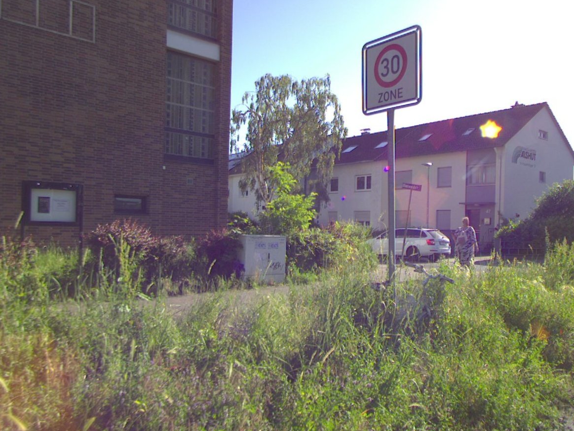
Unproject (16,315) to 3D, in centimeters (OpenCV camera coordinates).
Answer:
(-386, 137, 703)

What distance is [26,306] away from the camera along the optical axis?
7597mm

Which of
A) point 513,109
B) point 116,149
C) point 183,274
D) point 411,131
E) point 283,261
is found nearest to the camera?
point 183,274

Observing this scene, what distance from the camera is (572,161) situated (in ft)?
113

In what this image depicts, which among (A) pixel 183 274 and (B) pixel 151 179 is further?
(B) pixel 151 179

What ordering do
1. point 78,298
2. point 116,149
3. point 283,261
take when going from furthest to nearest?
point 116,149 > point 283,261 > point 78,298

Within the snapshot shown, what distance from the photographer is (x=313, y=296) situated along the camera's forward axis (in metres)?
6.70

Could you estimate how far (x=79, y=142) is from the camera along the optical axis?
12.3 meters

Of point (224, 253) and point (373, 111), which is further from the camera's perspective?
point (224, 253)

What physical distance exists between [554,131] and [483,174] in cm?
690

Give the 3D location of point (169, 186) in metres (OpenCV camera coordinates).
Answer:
(-3.34, -0.78, 13.96)

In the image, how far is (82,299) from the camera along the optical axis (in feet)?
27.1

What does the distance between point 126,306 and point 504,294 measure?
552 centimetres

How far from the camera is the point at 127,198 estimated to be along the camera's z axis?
1497 centimetres

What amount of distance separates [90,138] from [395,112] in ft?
32.9

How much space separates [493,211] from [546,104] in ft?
27.4

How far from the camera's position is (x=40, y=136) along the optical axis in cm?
1176

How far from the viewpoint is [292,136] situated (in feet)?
108

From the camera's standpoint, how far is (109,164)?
42.0 ft

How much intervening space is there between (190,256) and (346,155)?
31078 millimetres

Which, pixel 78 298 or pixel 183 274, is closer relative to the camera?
pixel 78 298

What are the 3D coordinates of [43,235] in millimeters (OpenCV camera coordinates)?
(-5830, 448, 11786)

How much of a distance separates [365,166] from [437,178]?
22.1 feet
